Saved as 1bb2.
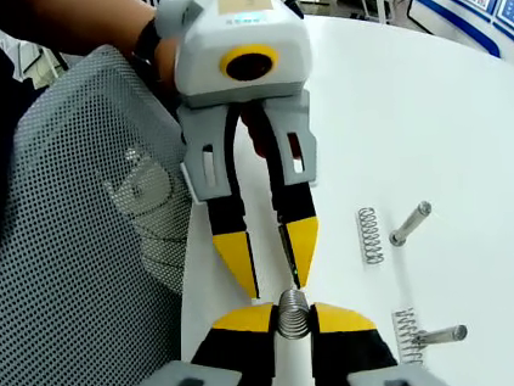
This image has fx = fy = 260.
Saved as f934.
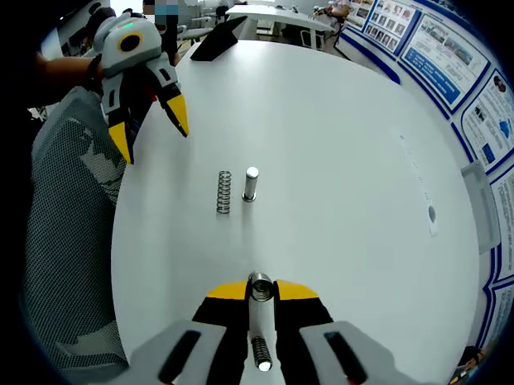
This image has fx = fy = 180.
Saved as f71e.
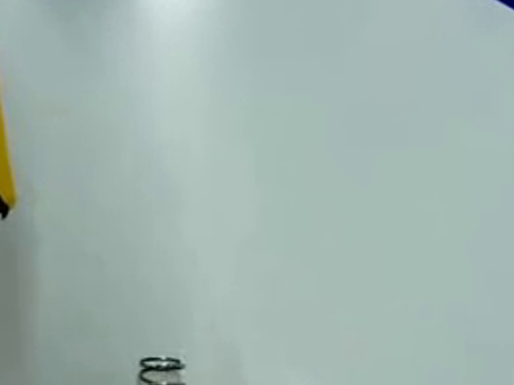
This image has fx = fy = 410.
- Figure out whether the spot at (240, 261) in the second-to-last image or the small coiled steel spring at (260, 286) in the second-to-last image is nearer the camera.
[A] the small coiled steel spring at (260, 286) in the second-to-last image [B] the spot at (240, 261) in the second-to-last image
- [A]
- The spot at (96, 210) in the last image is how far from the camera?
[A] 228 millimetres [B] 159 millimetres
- [B]
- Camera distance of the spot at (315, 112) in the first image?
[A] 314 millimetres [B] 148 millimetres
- [A]
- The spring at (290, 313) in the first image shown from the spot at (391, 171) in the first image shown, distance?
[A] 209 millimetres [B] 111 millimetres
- [A]
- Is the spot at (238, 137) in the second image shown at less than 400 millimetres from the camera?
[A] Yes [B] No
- [A]
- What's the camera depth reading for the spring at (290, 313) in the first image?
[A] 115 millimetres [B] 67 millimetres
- [A]
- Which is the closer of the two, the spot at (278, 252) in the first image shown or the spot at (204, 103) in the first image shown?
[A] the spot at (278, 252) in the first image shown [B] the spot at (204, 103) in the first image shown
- [B]
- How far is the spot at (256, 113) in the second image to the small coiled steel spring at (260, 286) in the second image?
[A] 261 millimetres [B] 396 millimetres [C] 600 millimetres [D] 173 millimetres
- [A]
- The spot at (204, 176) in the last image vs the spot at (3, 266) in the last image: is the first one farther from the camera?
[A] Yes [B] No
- [A]
